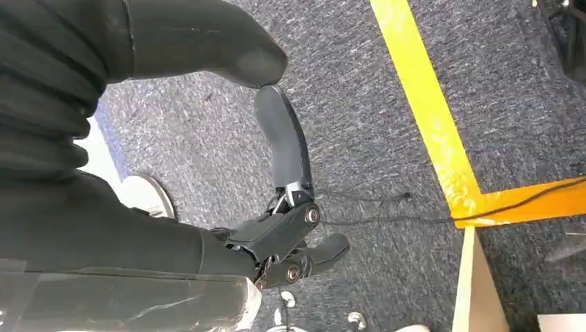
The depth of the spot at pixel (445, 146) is 588 mm.
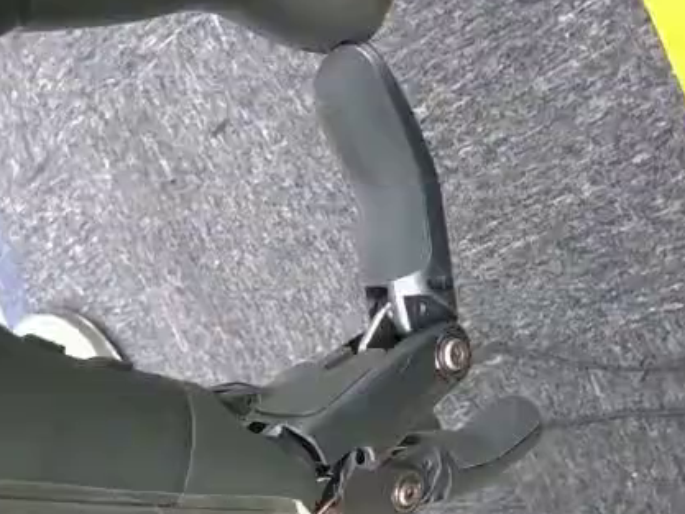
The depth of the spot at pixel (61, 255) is 1176 mm.
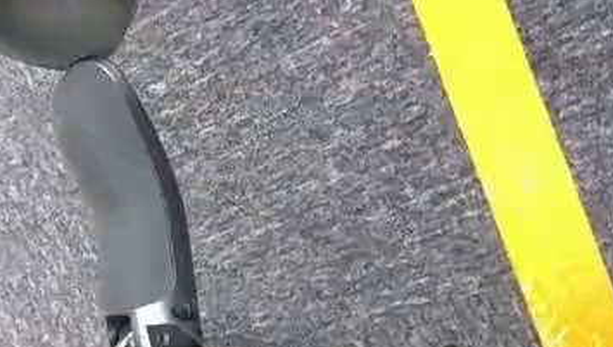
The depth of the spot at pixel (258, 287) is 731 mm.
